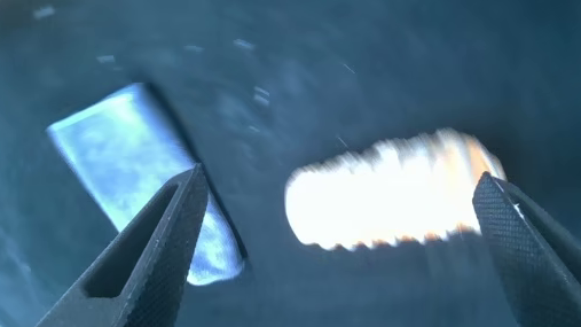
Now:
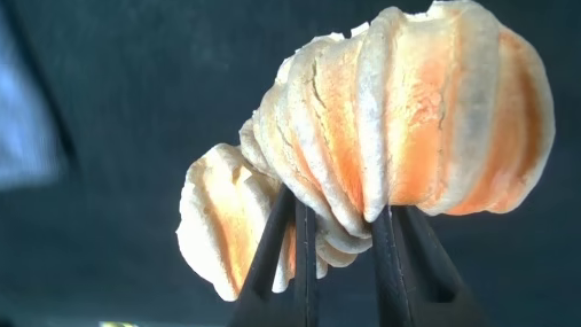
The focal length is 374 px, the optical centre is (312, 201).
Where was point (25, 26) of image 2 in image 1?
[214, 183]
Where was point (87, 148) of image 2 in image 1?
[255, 252]
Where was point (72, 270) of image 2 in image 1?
out of view
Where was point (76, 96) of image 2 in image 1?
[246, 220]
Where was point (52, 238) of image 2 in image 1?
[233, 317]
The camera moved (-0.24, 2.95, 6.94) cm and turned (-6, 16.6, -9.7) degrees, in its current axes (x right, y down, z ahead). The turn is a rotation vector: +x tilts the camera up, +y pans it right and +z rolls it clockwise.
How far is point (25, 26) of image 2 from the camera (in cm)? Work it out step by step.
Match in image 1: (214, 183)
Lens distortion: small
With the camera's turn undone = (214, 183) rotated by (6, -16.6, 9.7) degrees = (92, 109)
Shift in y = 109 - 26 = 83 px
Pixels from centre = 109 - 201 = -92 px
Depth = (focal length * move down - pixels from centre * move ahead) / shift = (374 * 2.95 - (-92) * 6.94) / 83 = (1103.3 - (-638.48)) / 83 = 1741.78 / 83 = 21.0 cm
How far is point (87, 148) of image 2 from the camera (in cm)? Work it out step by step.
Match in image 1: (255, 252)
Lens distortion: small
With the camera's turn undone = (255, 252) rotated by (6, -16.6, 9.7) degrees = (131, 194)
Shift in y = 194 - 148 = 46 px
Pixels from centre = 194 - 201 = -7 px
Depth = (focal length * move down - pixels from centre * move ahead) / shift = (374 * 2.95 - (-7) * 6.94) / 46 = (1103.3 - (-48.58)) / 46 = 1151.88 / 46 = 25.0 cm
